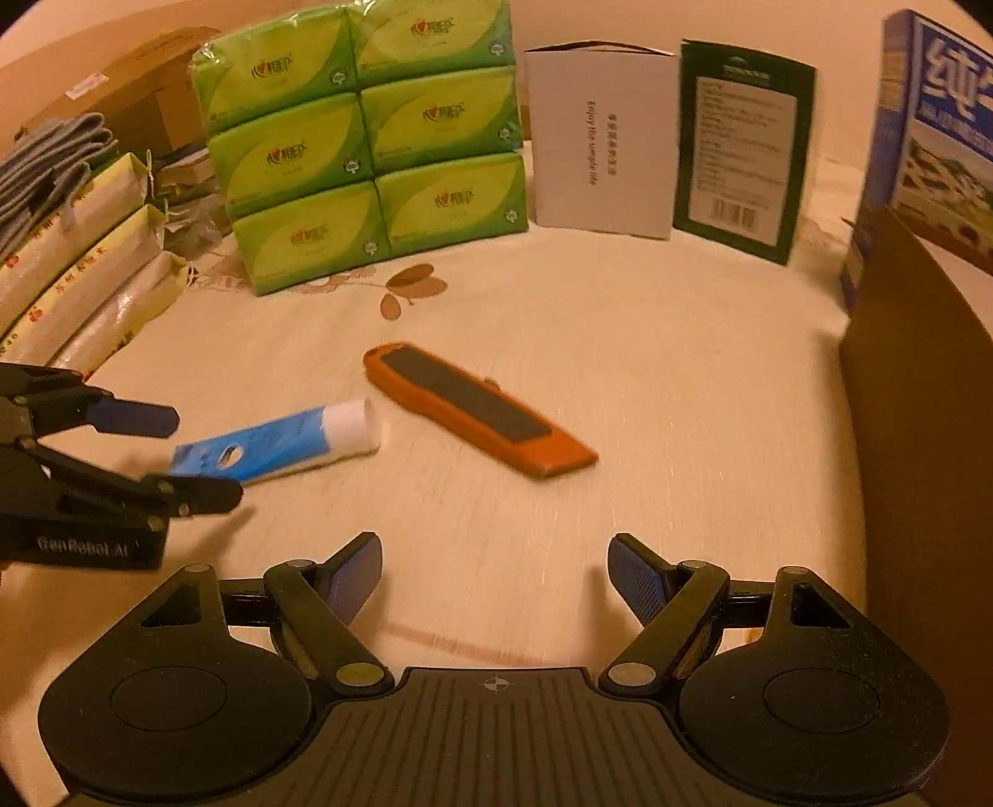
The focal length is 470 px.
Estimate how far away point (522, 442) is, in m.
0.21
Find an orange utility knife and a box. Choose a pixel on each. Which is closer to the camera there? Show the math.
Orange utility knife: pixel (422, 382), depth ~ 24.3 cm
Box: pixel (601, 102), depth ~ 31.7 cm
Depths: 24.3 < 31.7
Closer to the camera: orange utility knife
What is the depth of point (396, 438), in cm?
23.9
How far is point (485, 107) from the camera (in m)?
0.32
